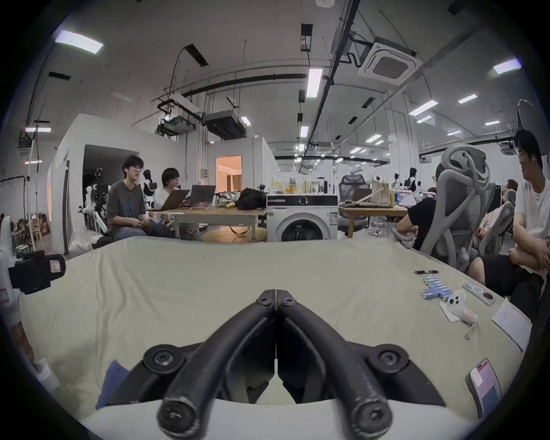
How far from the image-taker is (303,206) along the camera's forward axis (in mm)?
1265

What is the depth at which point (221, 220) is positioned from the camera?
1.259 m

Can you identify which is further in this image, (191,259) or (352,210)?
(352,210)

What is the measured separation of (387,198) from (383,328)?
127.1cm

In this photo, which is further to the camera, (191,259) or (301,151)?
(301,151)

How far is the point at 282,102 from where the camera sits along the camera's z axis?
6.084m

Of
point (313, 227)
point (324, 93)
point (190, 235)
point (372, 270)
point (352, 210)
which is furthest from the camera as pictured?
point (324, 93)

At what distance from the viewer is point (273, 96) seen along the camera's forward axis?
5.579 m

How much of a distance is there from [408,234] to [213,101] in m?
7.305

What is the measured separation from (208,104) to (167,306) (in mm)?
7055

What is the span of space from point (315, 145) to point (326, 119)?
160.3 cm

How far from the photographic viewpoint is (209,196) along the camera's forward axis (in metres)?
1.576

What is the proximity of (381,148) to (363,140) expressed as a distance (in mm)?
1119

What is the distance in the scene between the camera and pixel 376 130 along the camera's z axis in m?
5.947

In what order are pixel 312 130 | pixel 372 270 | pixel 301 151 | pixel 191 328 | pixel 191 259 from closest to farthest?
pixel 191 328 < pixel 372 270 < pixel 191 259 < pixel 312 130 < pixel 301 151

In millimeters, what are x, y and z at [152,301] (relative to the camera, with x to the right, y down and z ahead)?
(-355, 236, 345)

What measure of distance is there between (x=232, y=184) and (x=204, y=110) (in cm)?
327.4

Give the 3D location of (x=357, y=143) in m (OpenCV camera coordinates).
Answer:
(4.342, -4.021, 7.216)

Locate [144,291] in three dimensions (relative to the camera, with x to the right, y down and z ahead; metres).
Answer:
(-0.420, 0.230, 0.381)

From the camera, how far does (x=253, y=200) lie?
4.075 feet

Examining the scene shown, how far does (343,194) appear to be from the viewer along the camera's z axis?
7.792 feet

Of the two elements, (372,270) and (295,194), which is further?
(295,194)

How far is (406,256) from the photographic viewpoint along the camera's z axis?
61.2 centimetres
